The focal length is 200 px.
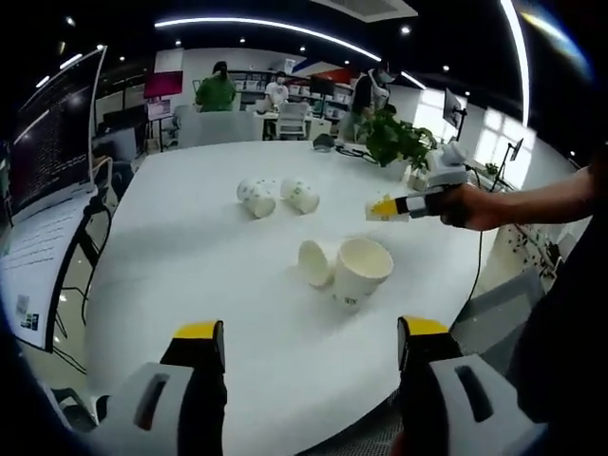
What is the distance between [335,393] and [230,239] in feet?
1.07

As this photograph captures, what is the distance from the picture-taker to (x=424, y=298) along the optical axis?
1.045 ft

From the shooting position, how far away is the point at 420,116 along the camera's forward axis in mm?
4618

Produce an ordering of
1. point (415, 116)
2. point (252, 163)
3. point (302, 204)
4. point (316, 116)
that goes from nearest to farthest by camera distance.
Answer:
point (302, 204) → point (252, 163) → point (316, 116) → point (415, 116)

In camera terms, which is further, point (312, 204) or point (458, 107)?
point (458, 107)

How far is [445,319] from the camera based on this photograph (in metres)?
0.28

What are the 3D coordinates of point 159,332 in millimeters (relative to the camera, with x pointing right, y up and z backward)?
(-211, -148, -196)

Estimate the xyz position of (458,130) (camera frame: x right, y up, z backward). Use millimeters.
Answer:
(1773, 1154, -1681)

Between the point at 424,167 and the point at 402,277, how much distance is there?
0.64 meters

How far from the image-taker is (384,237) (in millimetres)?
465

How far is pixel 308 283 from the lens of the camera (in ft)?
1.06

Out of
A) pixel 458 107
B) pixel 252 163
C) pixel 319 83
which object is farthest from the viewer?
pixel 319 83

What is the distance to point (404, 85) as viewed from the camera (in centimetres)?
463.2

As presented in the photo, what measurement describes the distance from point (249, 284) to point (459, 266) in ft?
1.62

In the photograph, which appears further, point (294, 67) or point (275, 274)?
point (294, 67)

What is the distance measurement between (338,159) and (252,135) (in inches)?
20.80

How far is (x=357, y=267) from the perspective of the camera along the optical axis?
0.26m

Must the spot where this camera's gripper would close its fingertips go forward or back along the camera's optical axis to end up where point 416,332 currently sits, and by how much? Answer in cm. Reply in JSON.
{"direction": "back", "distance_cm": 4.1}

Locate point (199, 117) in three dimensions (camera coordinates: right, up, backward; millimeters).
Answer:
(-599, 604, -857)

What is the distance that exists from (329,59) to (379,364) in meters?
6.36

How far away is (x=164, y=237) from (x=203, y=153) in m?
0.63

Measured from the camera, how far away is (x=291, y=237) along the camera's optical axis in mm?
414

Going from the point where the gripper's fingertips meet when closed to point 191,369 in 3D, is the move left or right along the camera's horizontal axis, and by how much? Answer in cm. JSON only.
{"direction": "left", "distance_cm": 4.3}

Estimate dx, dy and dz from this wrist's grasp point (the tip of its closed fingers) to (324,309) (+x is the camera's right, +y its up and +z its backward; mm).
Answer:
(26, -72, -162)

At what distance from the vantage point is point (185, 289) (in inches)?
10.52

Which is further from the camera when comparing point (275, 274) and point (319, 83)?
point (319, 83)

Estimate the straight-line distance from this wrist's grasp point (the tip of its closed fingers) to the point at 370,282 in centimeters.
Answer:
12.9
